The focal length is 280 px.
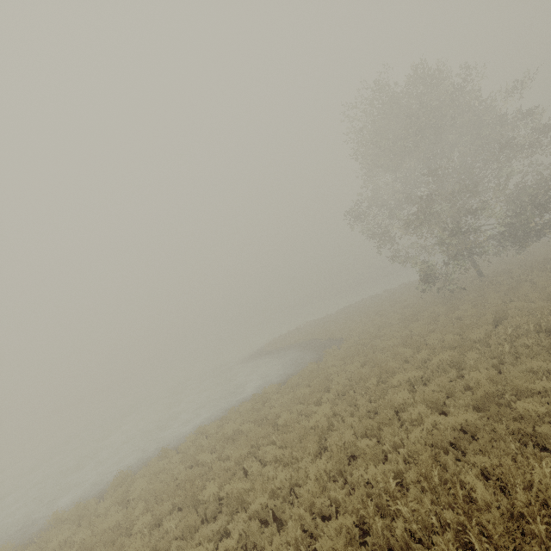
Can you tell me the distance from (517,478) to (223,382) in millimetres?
22677

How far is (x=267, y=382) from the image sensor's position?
1917 centimetres

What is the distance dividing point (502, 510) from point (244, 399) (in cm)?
1422

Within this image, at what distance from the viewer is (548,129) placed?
18.4m

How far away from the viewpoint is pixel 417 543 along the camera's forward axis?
4.95 m

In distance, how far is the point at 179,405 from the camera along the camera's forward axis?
899 inches

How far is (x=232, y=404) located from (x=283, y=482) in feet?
34.8

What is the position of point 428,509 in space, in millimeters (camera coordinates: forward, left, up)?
(4828, -2678, -4096)

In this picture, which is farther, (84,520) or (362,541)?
(84,520)

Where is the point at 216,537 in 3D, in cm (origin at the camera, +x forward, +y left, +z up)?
(670, 143, -637)

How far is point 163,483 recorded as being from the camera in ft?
32.2

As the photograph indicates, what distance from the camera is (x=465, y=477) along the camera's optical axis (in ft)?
17.9

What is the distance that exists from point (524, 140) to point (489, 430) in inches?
834

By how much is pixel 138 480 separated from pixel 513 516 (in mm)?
11449

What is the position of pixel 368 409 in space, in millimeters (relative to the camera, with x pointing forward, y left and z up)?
(9867, -3315, -4795)

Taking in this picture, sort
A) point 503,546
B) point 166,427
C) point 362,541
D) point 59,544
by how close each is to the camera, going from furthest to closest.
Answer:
point 166,427
point 59,544
point 362,541
point 503,546

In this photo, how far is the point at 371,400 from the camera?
10539 mm

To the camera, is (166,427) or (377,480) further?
(166,427)

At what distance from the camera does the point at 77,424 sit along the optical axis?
34.9 metres

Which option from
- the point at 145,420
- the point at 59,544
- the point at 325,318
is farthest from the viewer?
the point at 325,318

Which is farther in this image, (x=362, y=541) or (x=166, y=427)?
(x=166, y=427)
